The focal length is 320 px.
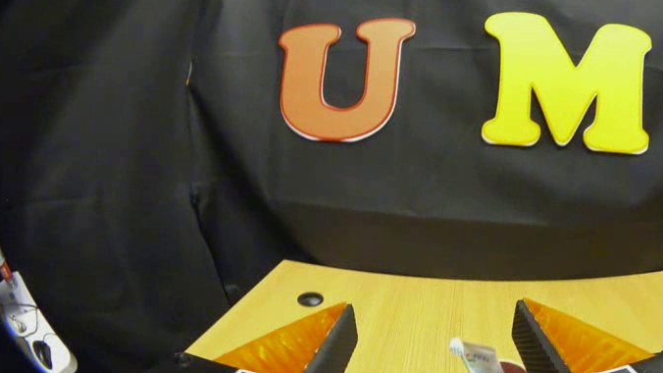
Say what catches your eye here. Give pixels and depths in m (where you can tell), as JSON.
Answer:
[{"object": "white power strip", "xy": [25, 315]}, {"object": "toothpaste tube", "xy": [482, 365], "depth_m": 0.230}]

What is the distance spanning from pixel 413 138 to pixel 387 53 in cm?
19.2

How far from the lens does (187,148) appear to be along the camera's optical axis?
70.0 cm

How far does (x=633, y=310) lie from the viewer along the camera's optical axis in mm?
331

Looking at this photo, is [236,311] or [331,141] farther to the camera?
[331,141]

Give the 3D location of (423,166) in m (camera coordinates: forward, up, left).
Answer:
(0.550, 0.042, -0.165)

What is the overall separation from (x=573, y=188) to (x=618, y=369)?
0.545 m

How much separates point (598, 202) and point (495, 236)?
0.734ft

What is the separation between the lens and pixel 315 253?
68.1cm

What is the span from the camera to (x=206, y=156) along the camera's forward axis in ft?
2.317

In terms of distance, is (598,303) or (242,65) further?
(242,65)

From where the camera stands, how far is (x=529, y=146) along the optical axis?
1.545 ft

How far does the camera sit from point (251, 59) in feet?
2.054

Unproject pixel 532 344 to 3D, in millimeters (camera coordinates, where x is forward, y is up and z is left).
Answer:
(93, -75, -74)

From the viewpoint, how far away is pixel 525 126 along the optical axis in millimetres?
465

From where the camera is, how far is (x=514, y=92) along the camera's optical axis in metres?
0.459

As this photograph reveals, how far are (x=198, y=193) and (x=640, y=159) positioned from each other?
3.190 feet

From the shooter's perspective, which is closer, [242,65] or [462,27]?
[462,27]
